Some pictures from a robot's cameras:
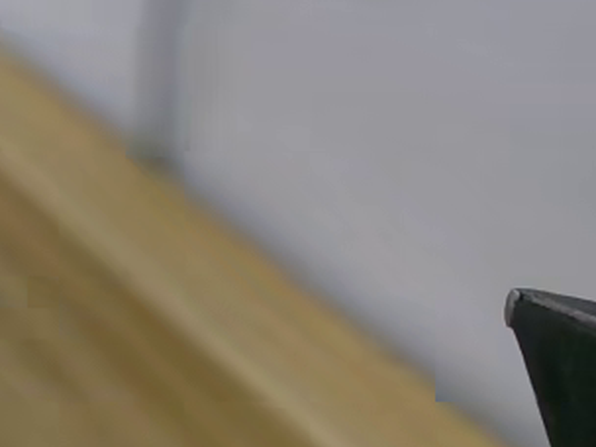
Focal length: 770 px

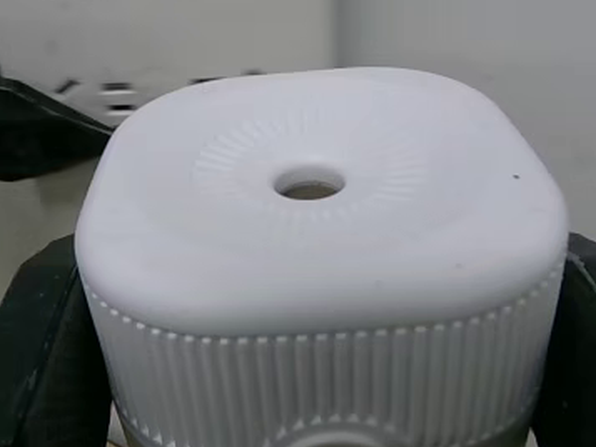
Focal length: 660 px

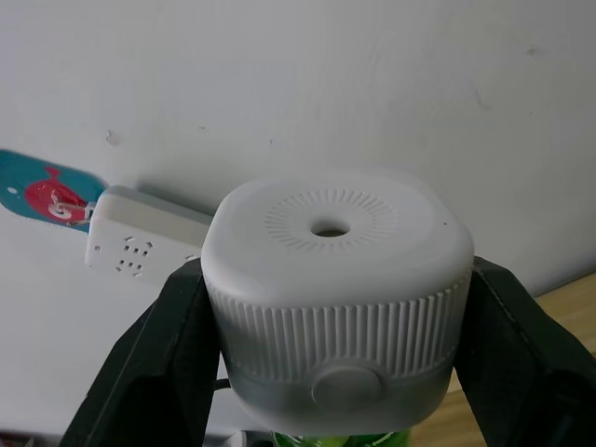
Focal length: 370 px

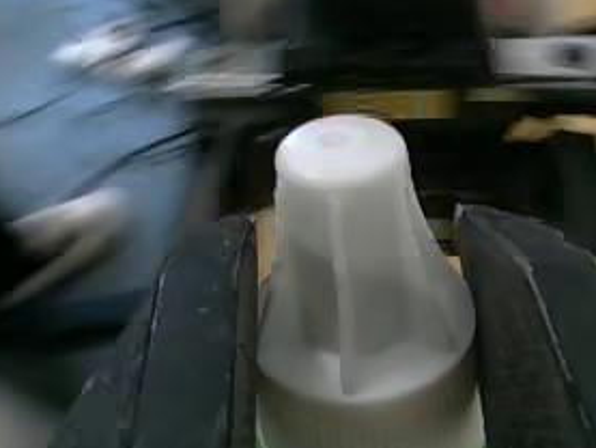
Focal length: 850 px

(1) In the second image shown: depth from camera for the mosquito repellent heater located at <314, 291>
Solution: 6.3 cm
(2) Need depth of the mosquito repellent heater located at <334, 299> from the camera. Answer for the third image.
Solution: 6.3 cm
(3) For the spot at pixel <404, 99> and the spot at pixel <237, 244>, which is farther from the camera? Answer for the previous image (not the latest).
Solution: The spot at pixel <404, 99>
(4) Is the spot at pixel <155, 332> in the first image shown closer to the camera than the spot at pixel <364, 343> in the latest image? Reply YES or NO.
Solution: NO
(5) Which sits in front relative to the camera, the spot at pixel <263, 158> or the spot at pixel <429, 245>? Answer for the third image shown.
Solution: The spot at pixel <429, 245>
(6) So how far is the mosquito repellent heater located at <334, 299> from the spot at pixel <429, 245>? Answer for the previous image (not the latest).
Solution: 2.2 cm
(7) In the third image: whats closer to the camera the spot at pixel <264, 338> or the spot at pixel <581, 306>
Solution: The spot at pixel <264, 338>
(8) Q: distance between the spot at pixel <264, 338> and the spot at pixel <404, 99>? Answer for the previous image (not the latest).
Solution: 17.5 cm
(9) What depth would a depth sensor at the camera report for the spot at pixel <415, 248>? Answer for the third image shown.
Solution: 7.0 cm
